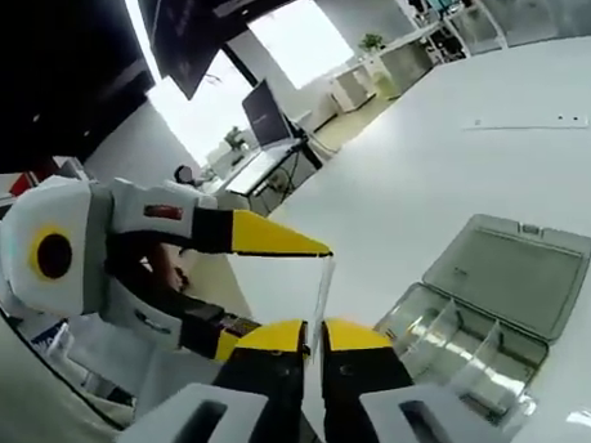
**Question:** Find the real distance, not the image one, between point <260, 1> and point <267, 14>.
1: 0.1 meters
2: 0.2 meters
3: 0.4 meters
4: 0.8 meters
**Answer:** 3

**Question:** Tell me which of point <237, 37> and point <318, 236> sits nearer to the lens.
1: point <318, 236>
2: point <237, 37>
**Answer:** 1

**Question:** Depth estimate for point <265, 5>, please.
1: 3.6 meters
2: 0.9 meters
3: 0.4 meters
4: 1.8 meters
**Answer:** 1

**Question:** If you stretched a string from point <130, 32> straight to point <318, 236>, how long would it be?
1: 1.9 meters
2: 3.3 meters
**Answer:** 2

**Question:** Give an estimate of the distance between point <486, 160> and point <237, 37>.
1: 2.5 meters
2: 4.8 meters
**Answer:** 2

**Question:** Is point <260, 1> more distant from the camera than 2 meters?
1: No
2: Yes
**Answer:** 2

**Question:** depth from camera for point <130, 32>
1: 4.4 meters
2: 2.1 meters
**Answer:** 2

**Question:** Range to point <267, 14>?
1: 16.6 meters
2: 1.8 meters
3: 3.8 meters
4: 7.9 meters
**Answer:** 3

